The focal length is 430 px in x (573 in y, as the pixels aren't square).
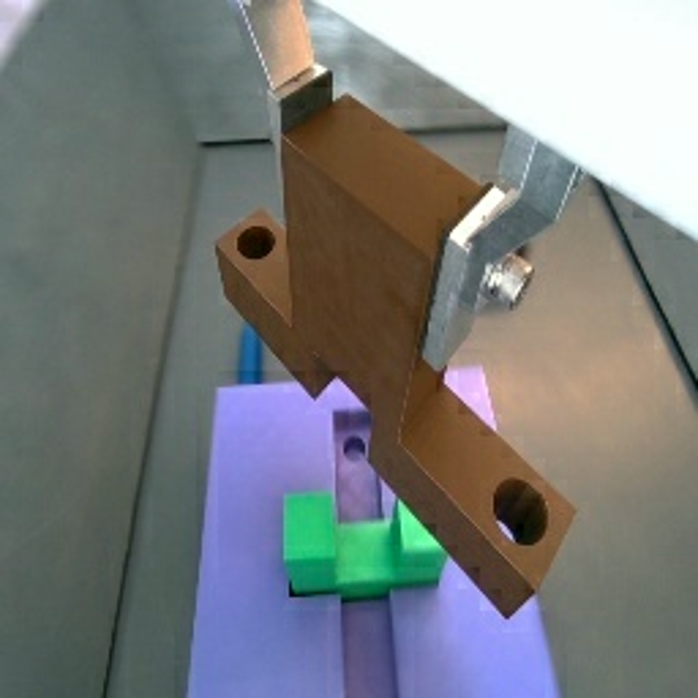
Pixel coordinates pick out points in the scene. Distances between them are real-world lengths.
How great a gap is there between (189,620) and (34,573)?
0.361 ft

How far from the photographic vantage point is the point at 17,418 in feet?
1.04

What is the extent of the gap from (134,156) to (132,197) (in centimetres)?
5.0

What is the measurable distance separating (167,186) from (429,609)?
1.524ft

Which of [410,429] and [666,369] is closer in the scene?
[410,429]

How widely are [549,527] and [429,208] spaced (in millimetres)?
103

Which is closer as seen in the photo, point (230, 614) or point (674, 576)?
point (230, 614)

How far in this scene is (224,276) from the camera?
0.24 meters

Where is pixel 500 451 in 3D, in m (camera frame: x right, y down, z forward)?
(0.066, 0.031, 0.177)

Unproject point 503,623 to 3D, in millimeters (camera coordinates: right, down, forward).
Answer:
(107, 134, 279)

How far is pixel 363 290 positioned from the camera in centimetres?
14.6

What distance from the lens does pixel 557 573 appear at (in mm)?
342

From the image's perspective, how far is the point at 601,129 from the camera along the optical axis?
62 millimetres

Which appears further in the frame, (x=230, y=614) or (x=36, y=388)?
(x=36, y=388)

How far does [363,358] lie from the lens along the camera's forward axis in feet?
0.55

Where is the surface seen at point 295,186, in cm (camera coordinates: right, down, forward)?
(-1.6, -4.4, 15.1)

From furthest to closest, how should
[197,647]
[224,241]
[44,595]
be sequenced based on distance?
[44,595] → [197,647] → [224,241]

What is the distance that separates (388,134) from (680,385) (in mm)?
429

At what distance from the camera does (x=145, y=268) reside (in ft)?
1.51

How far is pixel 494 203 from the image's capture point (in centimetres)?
11.3

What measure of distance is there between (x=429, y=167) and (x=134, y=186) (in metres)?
0.45

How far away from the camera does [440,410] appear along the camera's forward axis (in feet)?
0.61

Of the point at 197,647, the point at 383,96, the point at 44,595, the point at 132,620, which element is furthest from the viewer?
the point at 383,96
